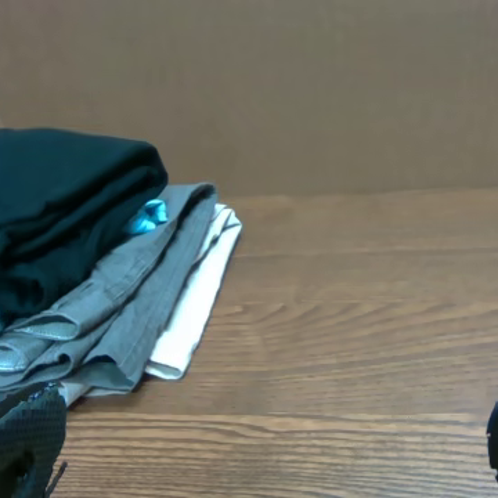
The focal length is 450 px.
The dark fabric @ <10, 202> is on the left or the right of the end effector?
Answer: left
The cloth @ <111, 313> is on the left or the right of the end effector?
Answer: left
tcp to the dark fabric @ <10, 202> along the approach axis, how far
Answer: about 22.9 centimetres
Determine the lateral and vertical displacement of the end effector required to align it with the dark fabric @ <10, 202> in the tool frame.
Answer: left 19.3 centimetres, down 3.7 centimetres
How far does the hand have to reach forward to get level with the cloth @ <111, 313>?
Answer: about 19.8 centimetres
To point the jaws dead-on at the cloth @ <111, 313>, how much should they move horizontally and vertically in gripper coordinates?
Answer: left 12.2 centimetres, down 11.0 centimetres
